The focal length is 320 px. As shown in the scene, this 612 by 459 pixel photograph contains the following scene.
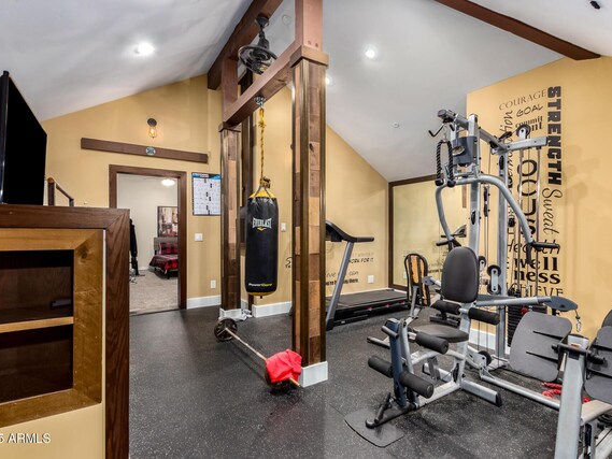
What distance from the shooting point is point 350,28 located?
3.63 meters

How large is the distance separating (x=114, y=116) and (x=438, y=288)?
15.7 feet

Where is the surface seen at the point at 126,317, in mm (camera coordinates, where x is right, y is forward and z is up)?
(-613, 1110, -302)

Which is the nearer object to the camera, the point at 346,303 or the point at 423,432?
the point at 423,432

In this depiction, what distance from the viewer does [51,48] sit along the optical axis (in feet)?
8.46

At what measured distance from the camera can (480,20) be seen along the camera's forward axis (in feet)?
9.36

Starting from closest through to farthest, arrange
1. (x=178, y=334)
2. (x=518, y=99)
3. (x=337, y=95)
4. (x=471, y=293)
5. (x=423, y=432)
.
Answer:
1. (x=423, y=432)
2. (x=471, y=293)
3. (x=518, y=99)
4. (x=178, y=334)
5. (x=337, y=95)

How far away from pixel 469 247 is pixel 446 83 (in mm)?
2198

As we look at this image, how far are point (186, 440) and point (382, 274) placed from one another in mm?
4824

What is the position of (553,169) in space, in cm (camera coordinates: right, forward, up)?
(225, 278, 55)

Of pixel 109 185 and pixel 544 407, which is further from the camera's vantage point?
pixel 109 185

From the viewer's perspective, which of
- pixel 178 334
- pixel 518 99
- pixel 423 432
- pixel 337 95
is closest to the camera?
pixel 423 432

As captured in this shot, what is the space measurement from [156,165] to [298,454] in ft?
14.6

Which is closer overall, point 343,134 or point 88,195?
point 88,195

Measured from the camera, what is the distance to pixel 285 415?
2.14 metres

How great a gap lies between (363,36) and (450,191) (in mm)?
2933

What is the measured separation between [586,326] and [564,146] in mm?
1565

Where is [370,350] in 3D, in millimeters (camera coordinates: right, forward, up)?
(686, 3315, -1283)

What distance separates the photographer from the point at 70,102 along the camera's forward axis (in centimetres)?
394

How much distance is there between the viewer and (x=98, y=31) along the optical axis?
2739mm

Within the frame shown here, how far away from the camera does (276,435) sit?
75.6 inches

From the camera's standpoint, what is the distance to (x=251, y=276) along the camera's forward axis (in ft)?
9.95

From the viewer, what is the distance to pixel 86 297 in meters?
1.03
